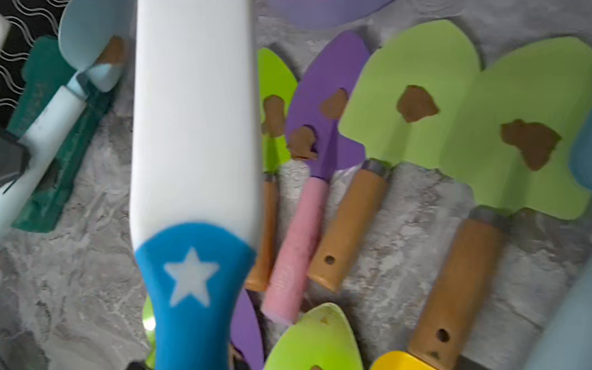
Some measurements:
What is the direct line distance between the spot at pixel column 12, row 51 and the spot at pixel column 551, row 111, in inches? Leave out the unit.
27.0
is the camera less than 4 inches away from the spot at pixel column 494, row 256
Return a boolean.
false
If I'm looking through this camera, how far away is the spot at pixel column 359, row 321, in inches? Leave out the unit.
11.0
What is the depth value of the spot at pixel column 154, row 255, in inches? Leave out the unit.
3.2
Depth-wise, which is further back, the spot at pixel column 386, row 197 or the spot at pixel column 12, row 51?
spot at pixel column 12, row 51
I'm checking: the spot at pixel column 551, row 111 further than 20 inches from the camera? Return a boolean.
false
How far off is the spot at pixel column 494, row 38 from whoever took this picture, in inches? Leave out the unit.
11.6
